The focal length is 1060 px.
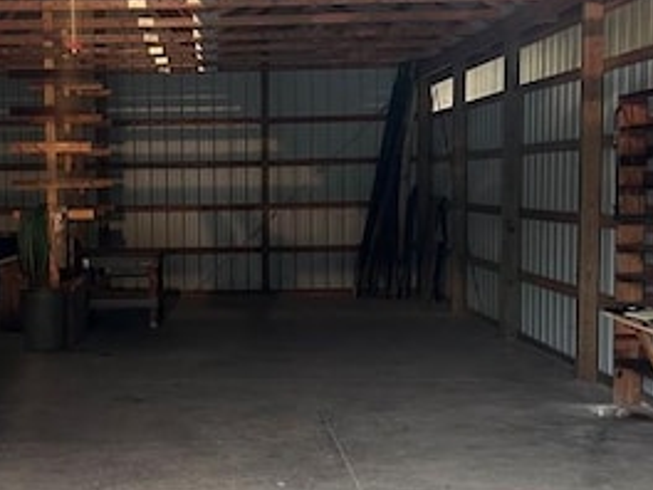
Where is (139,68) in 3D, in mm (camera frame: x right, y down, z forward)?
(-2509, -2371, 14099)

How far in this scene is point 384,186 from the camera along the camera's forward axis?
15376 mm

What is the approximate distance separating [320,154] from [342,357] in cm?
620

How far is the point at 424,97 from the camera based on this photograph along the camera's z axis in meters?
15.3

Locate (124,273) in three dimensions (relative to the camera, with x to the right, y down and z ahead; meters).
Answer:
(-2.48, 0.35, 12.85)

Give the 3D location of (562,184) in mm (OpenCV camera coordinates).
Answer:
(2074, -533, 9895)

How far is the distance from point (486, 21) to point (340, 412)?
4550 mm

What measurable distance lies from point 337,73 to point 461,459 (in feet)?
33.5

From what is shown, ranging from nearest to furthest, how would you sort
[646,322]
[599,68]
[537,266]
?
[646,322]
[599,68]
[537,266]

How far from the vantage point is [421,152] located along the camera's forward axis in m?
15.3

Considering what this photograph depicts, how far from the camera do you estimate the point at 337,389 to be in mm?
8680

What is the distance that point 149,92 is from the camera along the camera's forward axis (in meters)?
15.8

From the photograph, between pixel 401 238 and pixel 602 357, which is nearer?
pixel 602 357

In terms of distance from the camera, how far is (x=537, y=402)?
827 centimetres

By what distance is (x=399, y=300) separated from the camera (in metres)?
15.0

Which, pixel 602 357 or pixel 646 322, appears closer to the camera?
pixel 646 322

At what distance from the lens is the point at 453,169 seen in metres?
13.6

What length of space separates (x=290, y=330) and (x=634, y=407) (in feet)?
16.2

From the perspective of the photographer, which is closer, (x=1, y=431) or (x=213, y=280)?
(x=1, y=431)

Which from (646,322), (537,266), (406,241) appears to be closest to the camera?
(646,322)

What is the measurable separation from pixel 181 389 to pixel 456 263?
5.81 metres

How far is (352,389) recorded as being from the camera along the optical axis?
869cm

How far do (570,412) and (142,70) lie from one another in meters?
8.84
